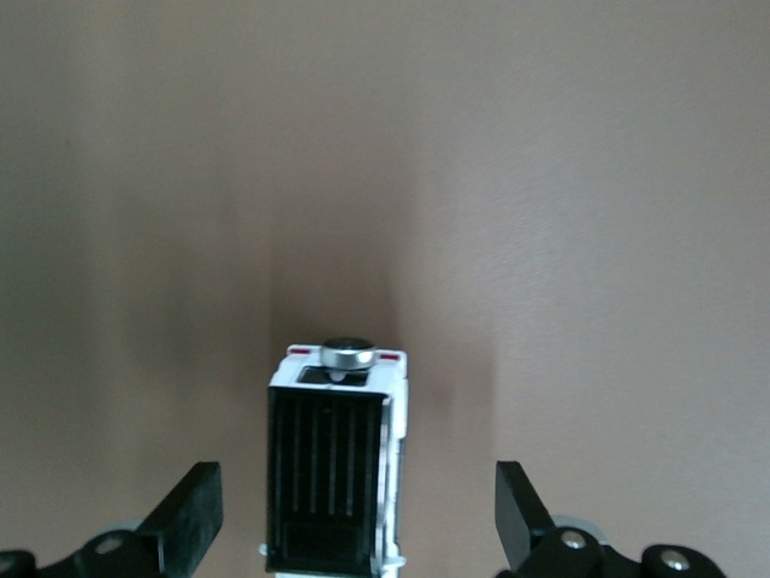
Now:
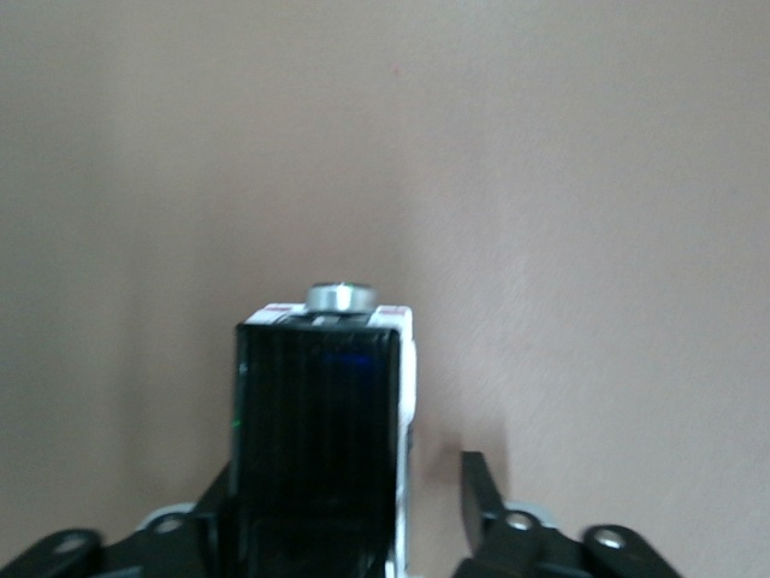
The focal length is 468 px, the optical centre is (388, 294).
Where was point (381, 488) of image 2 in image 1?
moved
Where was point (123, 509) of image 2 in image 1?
[227, 213]
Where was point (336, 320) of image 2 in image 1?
moved
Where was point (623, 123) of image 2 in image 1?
out of view
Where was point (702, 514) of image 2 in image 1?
[702, 228]
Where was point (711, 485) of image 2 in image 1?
[713, 204]
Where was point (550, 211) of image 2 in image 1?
out of view
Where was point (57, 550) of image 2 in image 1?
on the gripper
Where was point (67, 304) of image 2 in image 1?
[173, 40]
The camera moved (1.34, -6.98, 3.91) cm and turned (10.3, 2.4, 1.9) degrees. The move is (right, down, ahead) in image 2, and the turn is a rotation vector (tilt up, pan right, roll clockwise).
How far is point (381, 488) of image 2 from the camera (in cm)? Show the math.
Same point in image 1: it moved, so can't triangulate
Estimated depth ~ 10.8 cm
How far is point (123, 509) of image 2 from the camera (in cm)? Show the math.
Same point in image 1: (227, 213)
Lens distortion: small
With the camera's turn undone = (227, 213) rotated by (-10.3, -2.4, -1.9) degrees = (206, 303)
Shift in y = 303 - 509 = -206 px
Pixels from centre = 303 - 294 = 9 px
Depth = (focal length * move down - pixels from centre * move ahead) / shift = (468 * (-6.98) - 9 * 3.91) / (-206) = (-3266.64 - 35.19) / (-206) = -3301.83 / (-206) = 16.0 cm
